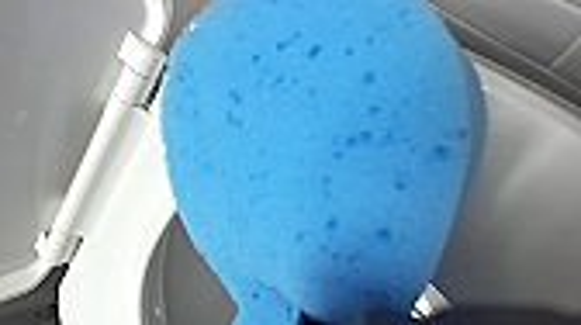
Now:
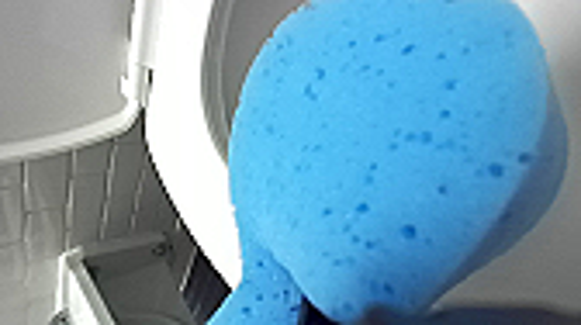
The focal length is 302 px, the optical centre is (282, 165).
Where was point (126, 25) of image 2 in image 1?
[59, 187]
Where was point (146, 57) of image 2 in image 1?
[80, 225]
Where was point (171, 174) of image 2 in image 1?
out of view
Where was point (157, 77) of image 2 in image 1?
[88, 249]
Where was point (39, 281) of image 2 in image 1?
out of view
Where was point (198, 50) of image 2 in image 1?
[147, 247]
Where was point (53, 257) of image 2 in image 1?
out of view
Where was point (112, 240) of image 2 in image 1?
out of view
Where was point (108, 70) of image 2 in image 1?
[24, 229]
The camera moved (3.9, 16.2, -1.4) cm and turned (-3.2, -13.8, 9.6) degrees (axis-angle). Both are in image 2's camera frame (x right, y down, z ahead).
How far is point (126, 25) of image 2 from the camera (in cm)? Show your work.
In image 1: (59, 187)
Lens distortion: small
With the camera's turn undone = (59, 187) rotated by (3.2, 13.8, -9.6) degrees = (161, 195)
Disparity in y = 195 − 25 = 170 px
Pixels from centre = 195 − 165 = 30 px
Depth = (focal length × move down − pixels from centre × move ahead) / disparity = (302 × 16.2 − 30 × (-1.4)) / 170 = (4892.4 − (-42)) / 170 = 4934.4 / 170 = 29.0 cm
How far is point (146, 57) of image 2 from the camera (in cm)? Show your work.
In image 1: (80, 225)
Lens distortion: small
With the camera's turn undone = (80, 225) rotated by (3.2, 13.8, -9.6) degrees = (183, 225)
Disparity in y = 225 − 57 = 168 px
Pixels from centre = 225 − 165 = 60 px
Depth = (focal length × move down − pixels from centre × move ahead) / disparity = (302 × 16.2 − 60 × (-1.4)) / 168 = (4892.4 − (-84)) / 168 = 4976.4 / 168 = 29.6 cm
